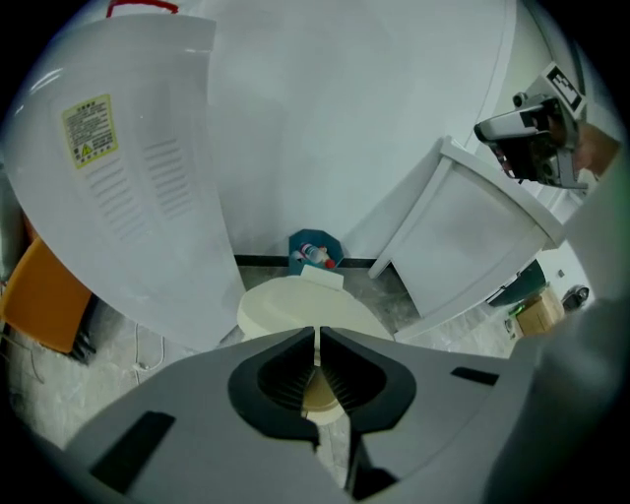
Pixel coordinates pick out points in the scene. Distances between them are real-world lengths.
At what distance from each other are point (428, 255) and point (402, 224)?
21.6 cm

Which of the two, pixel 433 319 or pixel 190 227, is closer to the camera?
pixel 190 227

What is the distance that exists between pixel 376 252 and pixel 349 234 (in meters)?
0.248

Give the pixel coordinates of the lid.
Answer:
(304, 307)

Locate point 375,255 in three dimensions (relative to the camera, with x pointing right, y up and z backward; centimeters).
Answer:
(36.8, -1.3, -85.6)

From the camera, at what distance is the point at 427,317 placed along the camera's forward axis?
0.508 meters

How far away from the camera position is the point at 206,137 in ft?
0.528

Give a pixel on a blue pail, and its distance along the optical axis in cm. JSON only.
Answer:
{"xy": [316, 250], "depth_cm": 59.8}

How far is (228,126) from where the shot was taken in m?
0.315

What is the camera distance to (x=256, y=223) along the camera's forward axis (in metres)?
0.593

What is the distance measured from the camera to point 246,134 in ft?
1.130

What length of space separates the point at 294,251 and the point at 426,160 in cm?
66.8

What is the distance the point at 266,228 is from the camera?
0.620 meters

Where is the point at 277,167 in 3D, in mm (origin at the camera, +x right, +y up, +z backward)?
(-122, 280, -439)

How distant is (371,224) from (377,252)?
233 mm

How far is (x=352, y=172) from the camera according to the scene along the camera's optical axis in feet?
1.573

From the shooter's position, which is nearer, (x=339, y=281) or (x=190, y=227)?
(x=190, y=227)

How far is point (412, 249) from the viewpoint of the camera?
620 mm

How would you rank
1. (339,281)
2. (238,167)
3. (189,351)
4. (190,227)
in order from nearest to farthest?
(190,227), (339,281), (238,167), (189,351)
